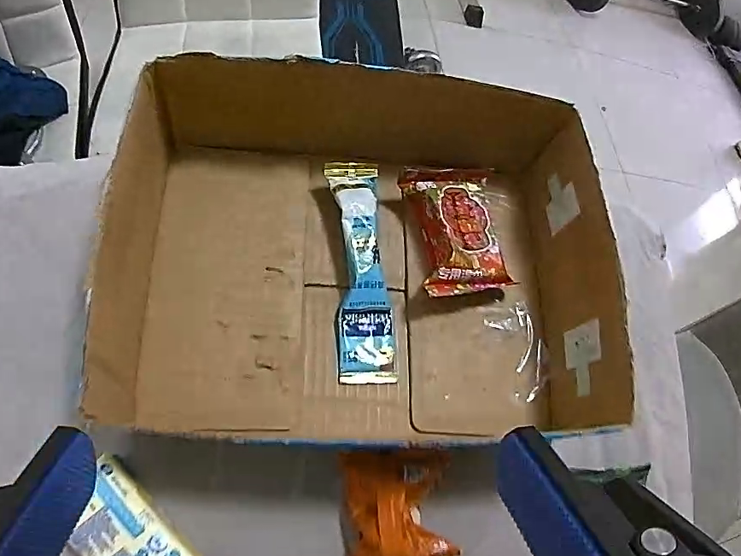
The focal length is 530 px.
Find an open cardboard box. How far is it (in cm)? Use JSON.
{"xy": [119, 248], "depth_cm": 31.8}
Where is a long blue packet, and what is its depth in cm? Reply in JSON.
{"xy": [364, 282], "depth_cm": 38.1}
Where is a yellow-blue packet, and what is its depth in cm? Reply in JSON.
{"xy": [132, 547], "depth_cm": 28.7}
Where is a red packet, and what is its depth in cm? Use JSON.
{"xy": [461, 231], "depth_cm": 38.6}
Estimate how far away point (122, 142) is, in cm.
30.8
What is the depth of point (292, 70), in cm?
34.3
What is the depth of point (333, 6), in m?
1.320
